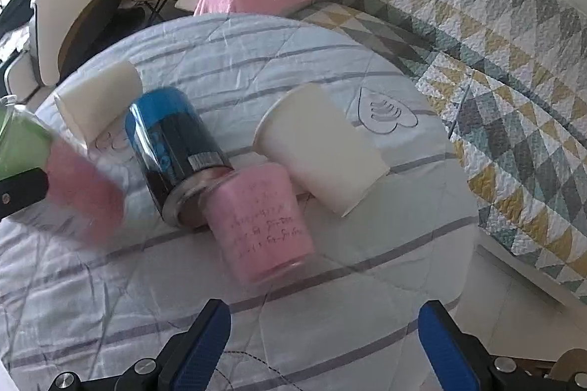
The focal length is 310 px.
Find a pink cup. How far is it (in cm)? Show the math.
Location: (252, 212)
Edge pixels: (234, 171), (284, 271)
Span in pixels = √((284 - 234)² + (271 - 171)²) = 112 px
Real span ≈ 6.9 cm
Depth = focal length × real span / span in pixels = 310 × 6.9 / 112 = 19.1 cm
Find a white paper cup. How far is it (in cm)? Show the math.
Location: (304, 133)
Edge pixels: (273, 104), (364, 195)
Span in pixels = √((364 - 273)² + (195 - 104)²) = 129 px
Real span ≈ 9.0 cm
Depth = focal length × real span / span in pixels = 310 × 9.0 / 129 = 21.6 cm
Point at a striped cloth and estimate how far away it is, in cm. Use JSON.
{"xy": [324, 359], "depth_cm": 20.2}
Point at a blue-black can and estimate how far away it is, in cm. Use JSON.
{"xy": [178, 154], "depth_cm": 18.8}
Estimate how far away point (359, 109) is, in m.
0.29
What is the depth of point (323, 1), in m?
0.98
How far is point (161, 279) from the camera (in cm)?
21.1
